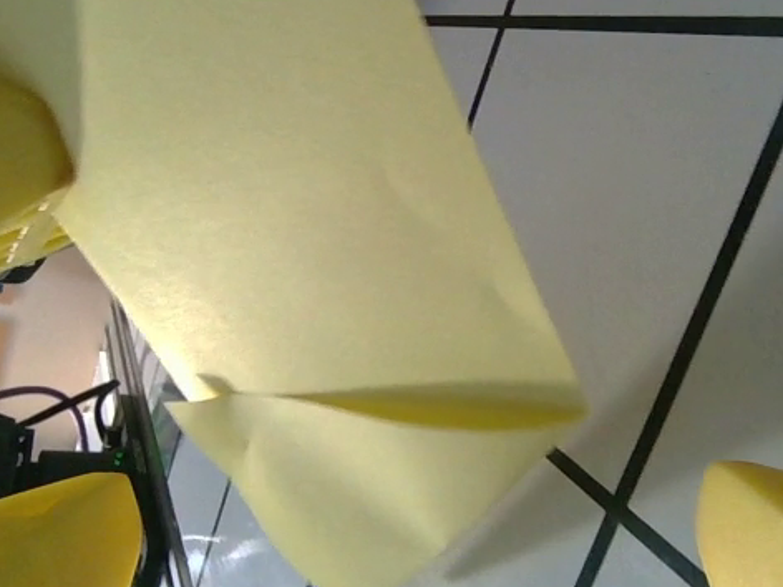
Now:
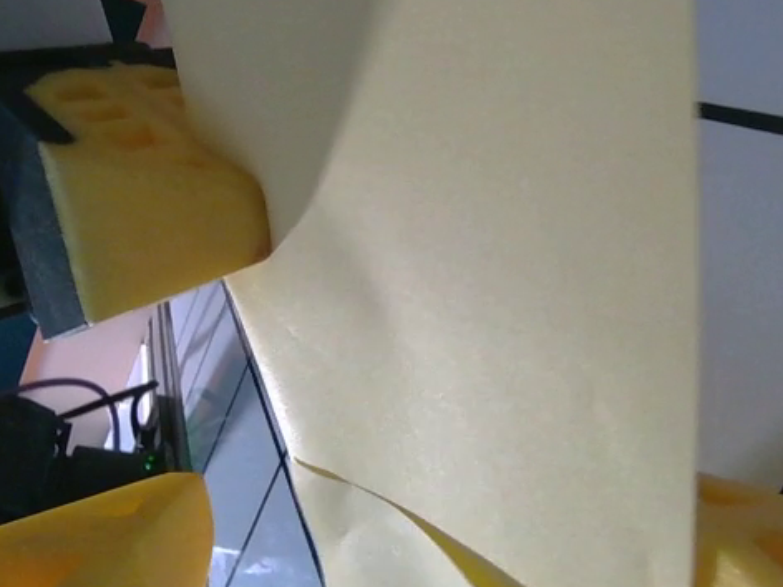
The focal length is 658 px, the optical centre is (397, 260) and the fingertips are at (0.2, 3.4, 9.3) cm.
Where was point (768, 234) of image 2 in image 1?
[645, 121]
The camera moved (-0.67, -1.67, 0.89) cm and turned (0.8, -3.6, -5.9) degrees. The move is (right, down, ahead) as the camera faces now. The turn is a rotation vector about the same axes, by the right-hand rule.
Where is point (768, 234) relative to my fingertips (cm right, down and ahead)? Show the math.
Match in image 1: (645, 121)
Lens distortion: small
Without the rotation = (645, 121) rotated by (-0.8, 3.6, 5.9) degrees = (706, 156)
Shift in y = 156 - 234 = -78 px
Pixels from centre = 156 - 260 = -104 px
Depth = (focal length * move down - pixels from centre * move ahead) / shift = (658 * (-1.67) - (-104) * 0.89) / (-78) = (-1098.86 - (-92.56)) / (-78) = -1006.3 / (-78) = 12.9 cm
Right of the camera = (x - centre x) * depth / focal length = (768 - 397) * 12.9 / 658 = 7.3 cm
Down from the camera = (y - centre y) * depth / focal length = (234 - 260) * 12.9 / 658 = -0.5 cm
From the fingertips = (right, down, depth) - fingertips = (7.3, -0.5, 12.9) - (0.2, 3.4, 9.3) = (7.1, -3.9, 3.6) cm
Is that point where the fingertips would close? no
